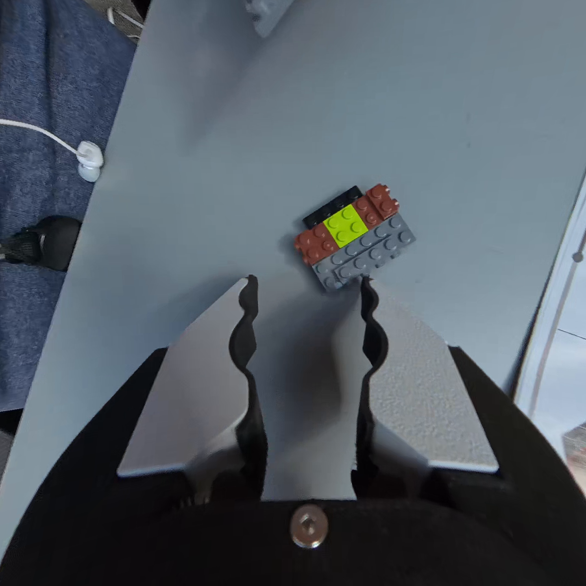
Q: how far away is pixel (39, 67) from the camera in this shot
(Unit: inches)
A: 7.3 inches from the camera.
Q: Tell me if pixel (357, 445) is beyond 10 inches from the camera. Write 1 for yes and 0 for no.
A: 0
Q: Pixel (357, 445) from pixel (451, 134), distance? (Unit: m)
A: The distance is about 0.163 metres.
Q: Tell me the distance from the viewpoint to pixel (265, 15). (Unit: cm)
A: The camera is 8.8 centimetres from pixel (265, 15).
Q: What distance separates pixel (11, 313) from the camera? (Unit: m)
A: 0.189 metres, roughly.
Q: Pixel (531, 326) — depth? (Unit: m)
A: 0.142 metres or so.
